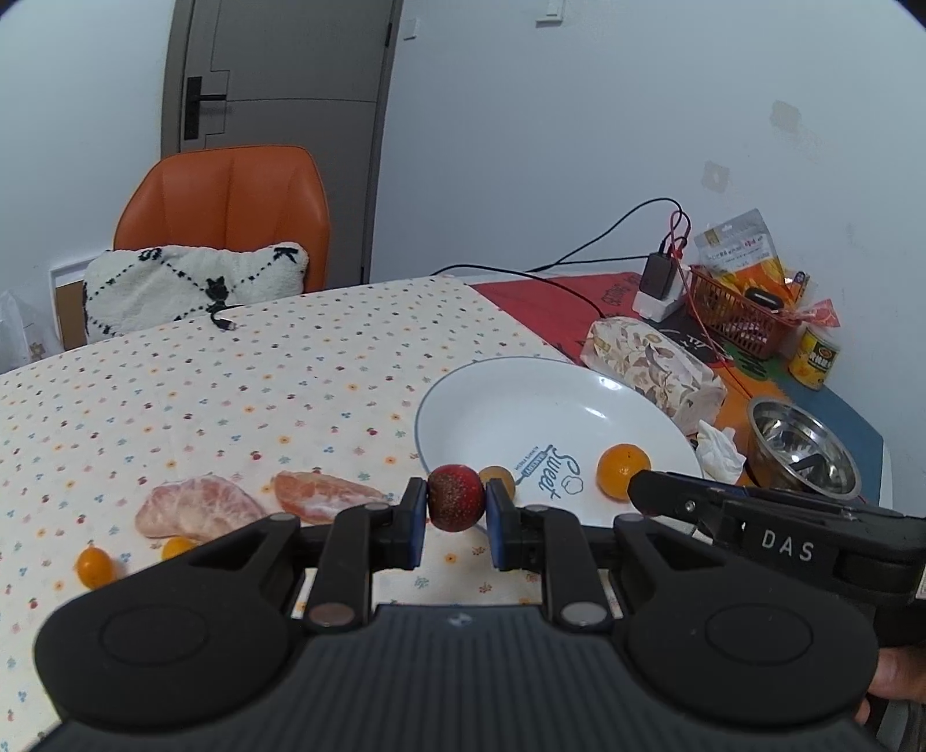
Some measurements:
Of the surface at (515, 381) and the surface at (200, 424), the surface at (200, 424) is lower.
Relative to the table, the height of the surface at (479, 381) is 0.032 meters.
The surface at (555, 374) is 0.034 meters above the table.
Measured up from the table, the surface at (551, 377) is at 0.032 meters.
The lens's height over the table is 0.216 meters.
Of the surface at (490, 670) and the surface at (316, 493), the surface at (490, 670) is higher.
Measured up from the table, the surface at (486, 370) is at 0.036 meters.
